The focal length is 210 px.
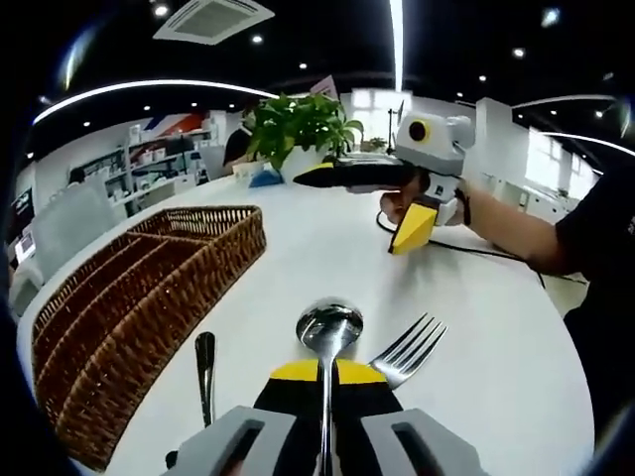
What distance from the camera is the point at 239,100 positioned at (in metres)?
3.533

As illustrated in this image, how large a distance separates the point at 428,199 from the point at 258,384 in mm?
191

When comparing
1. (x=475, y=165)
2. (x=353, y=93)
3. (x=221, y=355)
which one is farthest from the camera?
(x=353, y=93)

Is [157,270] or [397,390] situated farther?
[157,270]

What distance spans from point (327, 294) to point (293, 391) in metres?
0.118

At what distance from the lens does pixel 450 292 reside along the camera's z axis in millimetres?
181

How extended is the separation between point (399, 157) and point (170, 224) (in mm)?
396

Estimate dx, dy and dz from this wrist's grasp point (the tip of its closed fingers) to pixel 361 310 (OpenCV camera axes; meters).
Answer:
(0.030, -0.006, 0.043)

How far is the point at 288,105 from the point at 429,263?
22.72 inches

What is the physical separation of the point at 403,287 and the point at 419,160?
0.136 m

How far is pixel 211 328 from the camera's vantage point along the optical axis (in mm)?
147

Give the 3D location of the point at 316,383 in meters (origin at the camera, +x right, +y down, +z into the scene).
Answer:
(-0.005, 0.054, 0.077)

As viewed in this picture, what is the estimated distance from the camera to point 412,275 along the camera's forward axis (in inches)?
8.17

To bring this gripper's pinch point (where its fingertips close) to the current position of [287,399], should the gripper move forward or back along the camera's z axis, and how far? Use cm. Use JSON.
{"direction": "back", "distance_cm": 5.9}

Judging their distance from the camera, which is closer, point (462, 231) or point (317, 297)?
point (317, 297)

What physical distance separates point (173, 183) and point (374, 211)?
2.718 metres

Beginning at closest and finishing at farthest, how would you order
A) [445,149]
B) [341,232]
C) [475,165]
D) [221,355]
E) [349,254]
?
[221,355], [445,149], [349,254], [341,232], [475,165]

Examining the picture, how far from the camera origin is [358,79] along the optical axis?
3103 millimetres

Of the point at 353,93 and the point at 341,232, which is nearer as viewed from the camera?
the point at 341,232

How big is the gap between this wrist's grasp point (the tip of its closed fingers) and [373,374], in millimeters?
47

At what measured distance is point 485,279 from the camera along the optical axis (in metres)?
0.194

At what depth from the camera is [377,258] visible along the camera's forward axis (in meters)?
0.238

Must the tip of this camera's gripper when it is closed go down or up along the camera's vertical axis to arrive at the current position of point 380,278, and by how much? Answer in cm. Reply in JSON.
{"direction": "up", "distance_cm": 2.9}

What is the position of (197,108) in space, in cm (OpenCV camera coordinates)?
(-291.6, -330.2, 309.6)

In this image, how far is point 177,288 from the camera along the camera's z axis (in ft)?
0.422

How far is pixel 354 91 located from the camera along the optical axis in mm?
3455

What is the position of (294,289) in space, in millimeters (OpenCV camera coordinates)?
(-32, 30, 193)
